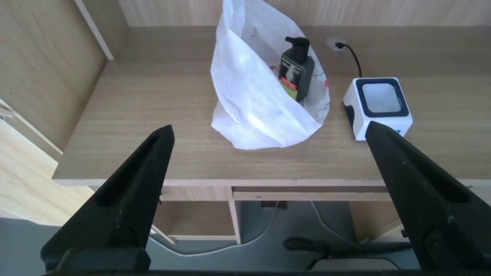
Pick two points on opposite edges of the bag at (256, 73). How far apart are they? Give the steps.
True span ≈ 22.1 cm
Endpoints: (211, 75), (324, 72)
Span in the image = √((324 - 211)² + (75 - 72)²) = 113 px
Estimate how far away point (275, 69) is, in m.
0.59
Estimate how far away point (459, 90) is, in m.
0.54
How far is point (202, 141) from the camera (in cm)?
47.4
